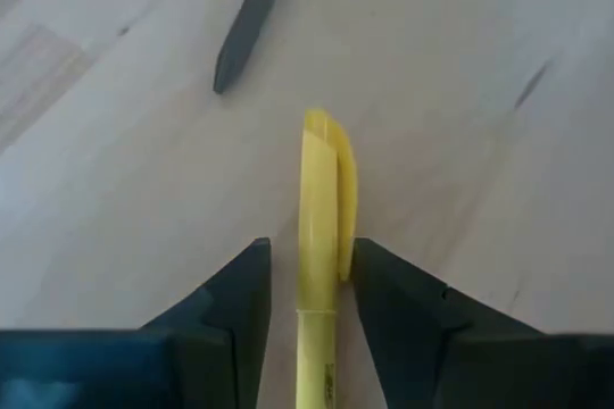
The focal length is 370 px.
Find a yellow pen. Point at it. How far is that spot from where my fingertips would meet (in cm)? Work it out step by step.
Where the fingertips would meet: at (312, 264), depth ≈ 10.9 cm
Yellow pen: at (317, 216), depth ≈ 10.0 cm
Ahead = object depth − fingertip depth = 10.0 − 10.9 = -0.9 cm
Right of the fingertips ≈ 0.1 cm
Down from the fingertips ≈ -1.5 cm
Straight-line distance = √(ahead² + right² + down²) = √((-0.9)² + 0.1² + (-1.5)²) = 1.8 cm
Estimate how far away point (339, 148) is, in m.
0.108
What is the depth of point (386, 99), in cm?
11.9
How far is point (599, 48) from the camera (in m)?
0.126
